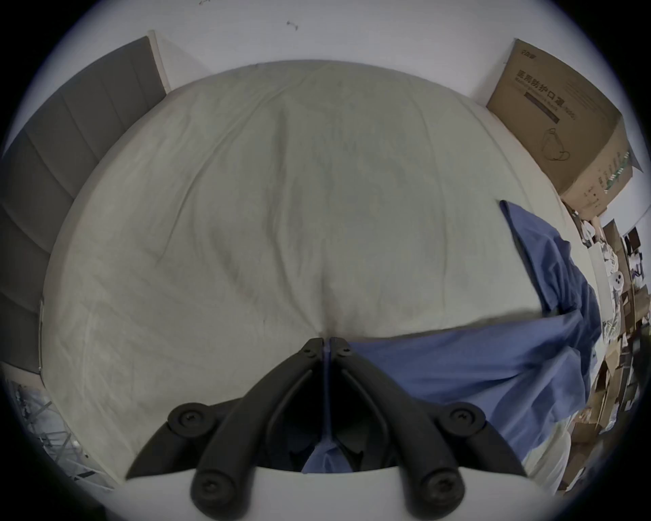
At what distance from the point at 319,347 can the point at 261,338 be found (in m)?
0.04

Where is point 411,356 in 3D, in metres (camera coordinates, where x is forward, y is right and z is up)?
(0.131, 0.068, -0.075)

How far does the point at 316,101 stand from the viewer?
0.823 feet

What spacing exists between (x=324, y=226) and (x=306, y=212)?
0.02 m

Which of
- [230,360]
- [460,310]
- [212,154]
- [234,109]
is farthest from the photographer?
[234,109]

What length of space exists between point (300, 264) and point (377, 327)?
0.07 meters

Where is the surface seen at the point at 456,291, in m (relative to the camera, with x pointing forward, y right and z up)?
(0.136, 0.109, -0.025)

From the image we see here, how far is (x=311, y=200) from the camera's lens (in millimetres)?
161

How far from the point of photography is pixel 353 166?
182 millimetres

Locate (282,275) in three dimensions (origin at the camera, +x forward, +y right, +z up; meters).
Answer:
(0.134, -0.031, -0.010)

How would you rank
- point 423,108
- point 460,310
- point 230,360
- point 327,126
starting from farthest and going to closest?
point 423,108 → point 327,126 → point 460,310 → point 230,360

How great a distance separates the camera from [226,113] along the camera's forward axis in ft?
0.77

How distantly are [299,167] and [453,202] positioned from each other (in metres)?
0.17

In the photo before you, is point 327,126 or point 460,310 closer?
point 460,310

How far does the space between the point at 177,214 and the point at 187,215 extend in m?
0.01

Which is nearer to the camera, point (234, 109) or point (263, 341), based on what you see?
point (263, 341)

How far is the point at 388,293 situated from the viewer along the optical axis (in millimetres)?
134

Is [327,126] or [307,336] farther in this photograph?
[327,126]

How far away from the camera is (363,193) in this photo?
0.17 meters

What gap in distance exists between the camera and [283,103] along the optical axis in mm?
246

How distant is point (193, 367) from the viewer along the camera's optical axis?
0.10 metres

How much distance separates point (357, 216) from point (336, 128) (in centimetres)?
14.7

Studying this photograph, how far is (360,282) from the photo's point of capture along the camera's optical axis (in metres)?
0.14
